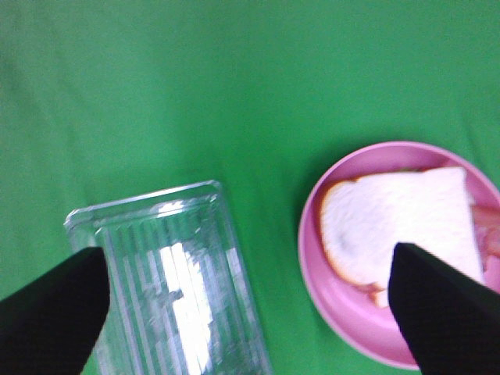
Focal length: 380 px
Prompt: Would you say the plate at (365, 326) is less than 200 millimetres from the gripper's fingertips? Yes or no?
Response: No.

